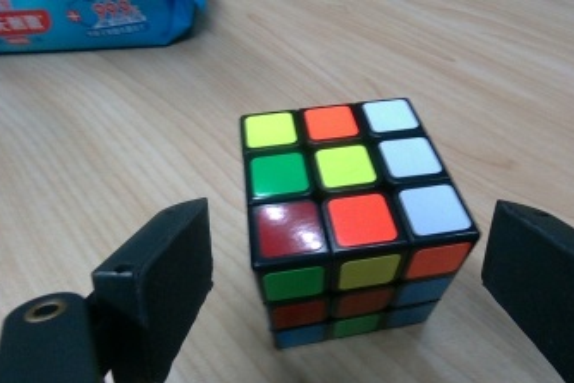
The real width of the cube at (351,213) is roughly 5 cm.
The overall length of the cube at (351,213) works out to 7 cm.
The depth of the cube at (351,213) is 9 cm.
